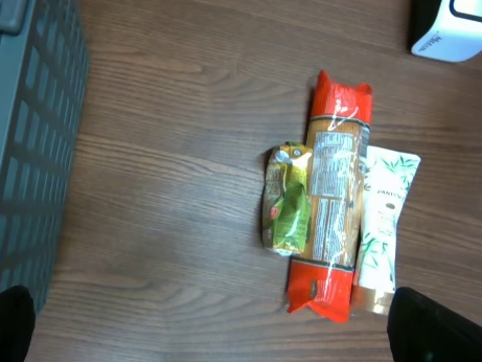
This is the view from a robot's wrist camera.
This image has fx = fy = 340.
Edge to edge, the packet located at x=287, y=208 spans 0.05 m.
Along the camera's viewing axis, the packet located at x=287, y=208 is 0.39 m out.
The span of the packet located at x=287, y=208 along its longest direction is 0.13 m.
